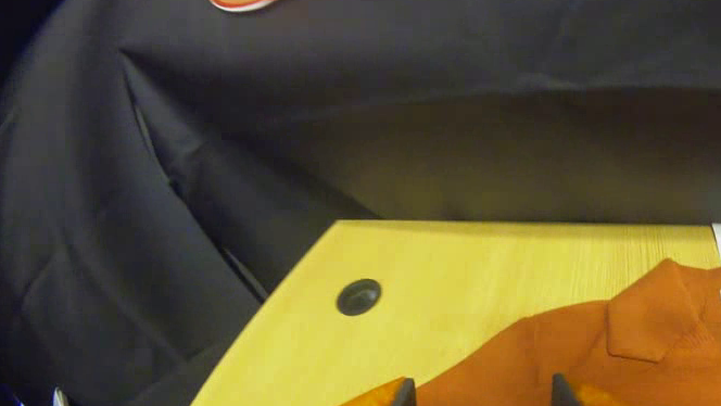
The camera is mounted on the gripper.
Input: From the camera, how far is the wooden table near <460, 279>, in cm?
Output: 32.5 centimetres
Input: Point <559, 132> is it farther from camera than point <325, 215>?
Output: Nope
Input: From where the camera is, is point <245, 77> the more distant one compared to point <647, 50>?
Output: Yep
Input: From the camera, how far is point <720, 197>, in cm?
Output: 19.3 centimetres
